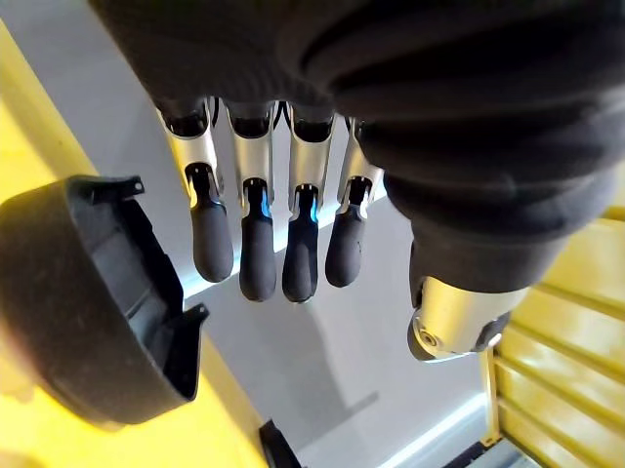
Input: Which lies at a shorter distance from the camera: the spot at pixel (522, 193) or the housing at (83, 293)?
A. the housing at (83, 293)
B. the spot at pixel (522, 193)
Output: B
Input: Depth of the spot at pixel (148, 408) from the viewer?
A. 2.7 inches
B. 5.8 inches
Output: B
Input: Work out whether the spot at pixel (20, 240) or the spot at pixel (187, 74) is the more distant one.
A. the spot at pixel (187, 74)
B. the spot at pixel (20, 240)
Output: B
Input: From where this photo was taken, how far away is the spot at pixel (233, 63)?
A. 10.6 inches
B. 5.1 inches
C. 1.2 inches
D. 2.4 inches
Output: D
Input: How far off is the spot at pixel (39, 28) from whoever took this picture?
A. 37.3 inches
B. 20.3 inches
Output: B
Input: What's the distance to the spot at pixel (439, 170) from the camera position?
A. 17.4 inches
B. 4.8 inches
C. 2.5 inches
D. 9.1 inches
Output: C
